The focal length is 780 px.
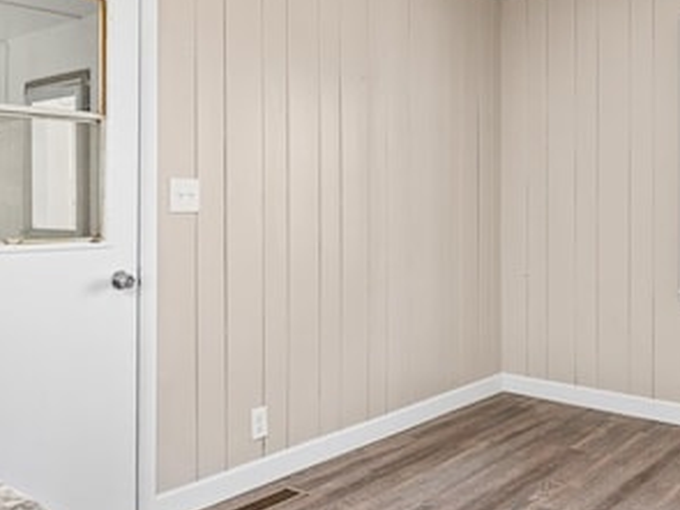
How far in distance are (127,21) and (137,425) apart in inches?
59.4

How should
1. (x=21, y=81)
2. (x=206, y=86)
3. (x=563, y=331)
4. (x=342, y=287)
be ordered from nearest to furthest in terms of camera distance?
(x=21, y=81)
(x=206, y=86)
(x=342, y=287)
(x=563, y=331)

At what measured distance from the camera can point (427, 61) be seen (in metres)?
4.28

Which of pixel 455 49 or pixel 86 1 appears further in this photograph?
pixel 455 49

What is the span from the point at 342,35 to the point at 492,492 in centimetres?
222

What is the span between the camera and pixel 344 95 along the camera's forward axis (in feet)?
12.5

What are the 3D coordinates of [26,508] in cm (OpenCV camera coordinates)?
(-28, 23, 77)

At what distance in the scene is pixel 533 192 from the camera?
184 inches

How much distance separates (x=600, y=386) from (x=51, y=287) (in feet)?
9.98

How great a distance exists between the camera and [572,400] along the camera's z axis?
4569 mm

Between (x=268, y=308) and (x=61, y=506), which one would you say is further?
(x=268, y=308)

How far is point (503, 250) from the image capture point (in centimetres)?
487

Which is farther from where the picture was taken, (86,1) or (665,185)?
(665,185)

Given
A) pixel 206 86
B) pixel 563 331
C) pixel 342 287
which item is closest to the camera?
pixel 206 86

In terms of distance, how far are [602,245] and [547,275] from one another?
0.42 metres

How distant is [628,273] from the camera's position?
4265 mm

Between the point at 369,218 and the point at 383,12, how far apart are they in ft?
3.56

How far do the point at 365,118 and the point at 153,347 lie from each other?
61.7 inches

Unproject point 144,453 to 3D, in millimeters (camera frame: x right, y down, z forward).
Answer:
(-714, 728, 3112)

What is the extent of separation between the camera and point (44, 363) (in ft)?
9.29

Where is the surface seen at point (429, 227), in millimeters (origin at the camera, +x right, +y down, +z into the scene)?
(519, -163, 4369)

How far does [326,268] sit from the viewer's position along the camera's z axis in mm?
3802

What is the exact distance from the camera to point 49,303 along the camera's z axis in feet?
9.29
